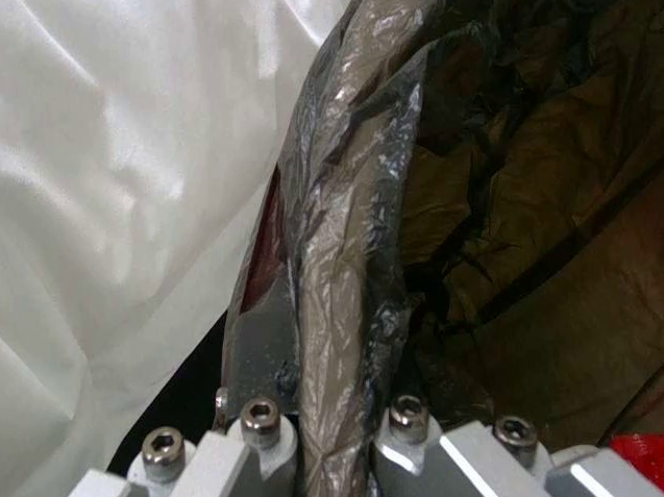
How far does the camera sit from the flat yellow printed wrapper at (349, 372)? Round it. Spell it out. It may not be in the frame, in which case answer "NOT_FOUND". NOT_FOUND
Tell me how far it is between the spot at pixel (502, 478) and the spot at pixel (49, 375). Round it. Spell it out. eighteen centimetres
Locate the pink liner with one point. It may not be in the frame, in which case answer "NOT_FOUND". NOT_FOUND
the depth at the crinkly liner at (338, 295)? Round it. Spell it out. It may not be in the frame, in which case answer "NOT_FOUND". eleven centimetres
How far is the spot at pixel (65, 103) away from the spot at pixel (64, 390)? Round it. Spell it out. nine centimetres
